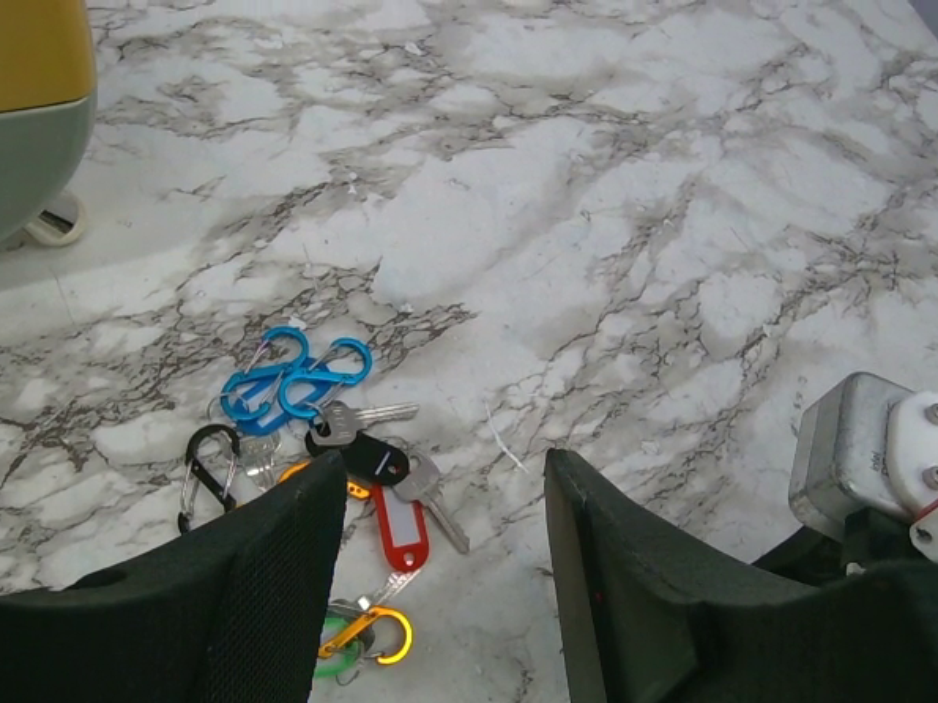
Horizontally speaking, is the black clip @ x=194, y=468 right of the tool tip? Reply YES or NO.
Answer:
NO
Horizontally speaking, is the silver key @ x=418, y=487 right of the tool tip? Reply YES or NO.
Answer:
NO
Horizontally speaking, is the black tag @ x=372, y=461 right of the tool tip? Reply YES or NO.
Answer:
NO
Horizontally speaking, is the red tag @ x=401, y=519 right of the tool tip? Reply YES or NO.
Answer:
NO
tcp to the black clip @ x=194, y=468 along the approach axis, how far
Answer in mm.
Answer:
About 60 millimetres
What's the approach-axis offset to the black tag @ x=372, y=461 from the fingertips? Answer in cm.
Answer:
About 7.0 centimetres
